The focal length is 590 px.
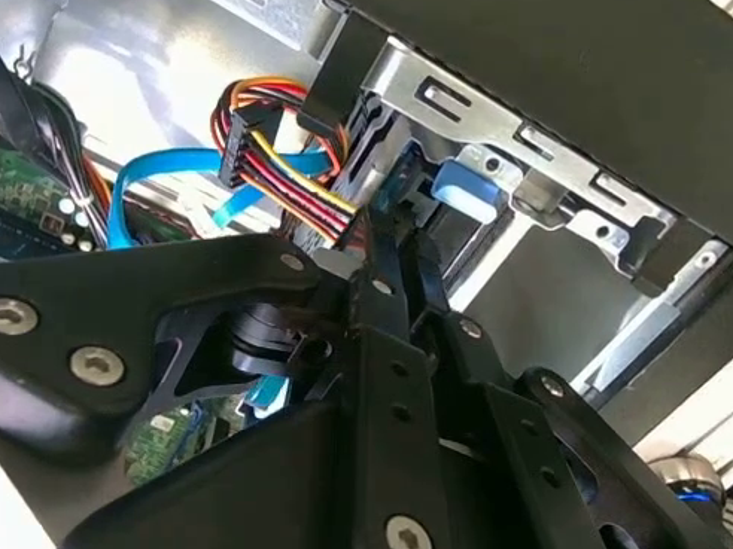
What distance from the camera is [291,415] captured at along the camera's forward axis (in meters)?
0.085

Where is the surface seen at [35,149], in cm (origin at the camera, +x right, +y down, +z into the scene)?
(-12.5, -4.7, 21.8)

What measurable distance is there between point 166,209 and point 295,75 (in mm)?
91

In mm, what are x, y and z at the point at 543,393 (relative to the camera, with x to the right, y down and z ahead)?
(35, 24, 118)

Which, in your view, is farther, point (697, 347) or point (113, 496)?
point (697, 347)

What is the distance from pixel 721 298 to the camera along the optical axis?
15.0cm

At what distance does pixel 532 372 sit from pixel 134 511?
0.086 metres

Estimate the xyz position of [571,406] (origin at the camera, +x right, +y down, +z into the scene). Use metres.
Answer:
(0.040, 0.026, 0.117)

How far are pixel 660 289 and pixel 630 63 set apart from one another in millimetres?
59

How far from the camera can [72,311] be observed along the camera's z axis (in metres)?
0.078

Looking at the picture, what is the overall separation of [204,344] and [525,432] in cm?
5.8

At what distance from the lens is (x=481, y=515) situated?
84 millimetres

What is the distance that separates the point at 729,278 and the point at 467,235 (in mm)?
66

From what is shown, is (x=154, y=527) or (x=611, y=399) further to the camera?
(x=611, y=399)

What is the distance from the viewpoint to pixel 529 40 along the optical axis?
4.65 inches

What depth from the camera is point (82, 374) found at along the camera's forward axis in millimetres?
70

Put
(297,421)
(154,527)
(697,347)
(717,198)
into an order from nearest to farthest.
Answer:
1. (154,527)
2. (297,421)
3. (717,198)
4. (697,347)

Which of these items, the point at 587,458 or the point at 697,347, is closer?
the point at 587,458

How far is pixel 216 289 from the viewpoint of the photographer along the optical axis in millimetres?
98

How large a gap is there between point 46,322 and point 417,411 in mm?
52

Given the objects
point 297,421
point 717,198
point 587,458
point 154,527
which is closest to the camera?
point 154,527

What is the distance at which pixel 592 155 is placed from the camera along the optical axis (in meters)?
0.130

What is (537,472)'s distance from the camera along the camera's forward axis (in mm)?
87
